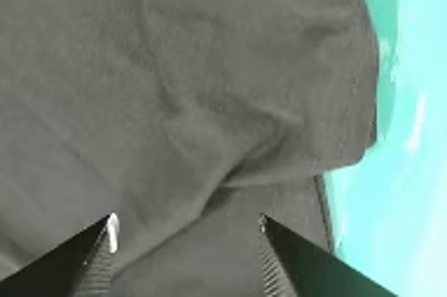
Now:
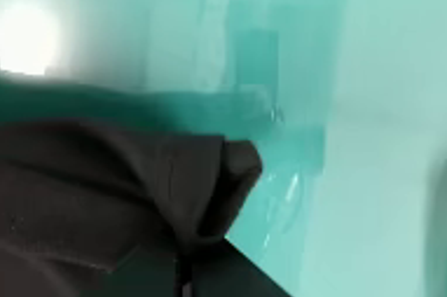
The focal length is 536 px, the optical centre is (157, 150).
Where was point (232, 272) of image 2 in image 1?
on the gripper
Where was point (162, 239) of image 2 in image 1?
on the gripper
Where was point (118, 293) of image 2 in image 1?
on the gripper
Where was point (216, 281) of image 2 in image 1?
on the gripper
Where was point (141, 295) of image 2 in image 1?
on the gripper
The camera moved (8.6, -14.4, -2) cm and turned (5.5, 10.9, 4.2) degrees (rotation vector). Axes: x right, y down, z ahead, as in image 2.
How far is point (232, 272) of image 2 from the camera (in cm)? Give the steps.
In image 1: it moves with the camera, so can't triangulate
Depth ≈ 14.8 cm
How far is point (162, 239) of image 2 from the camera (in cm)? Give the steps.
In image 1: it moves with the camera, so can't triangulate
Depth ≈ 17.6 cm
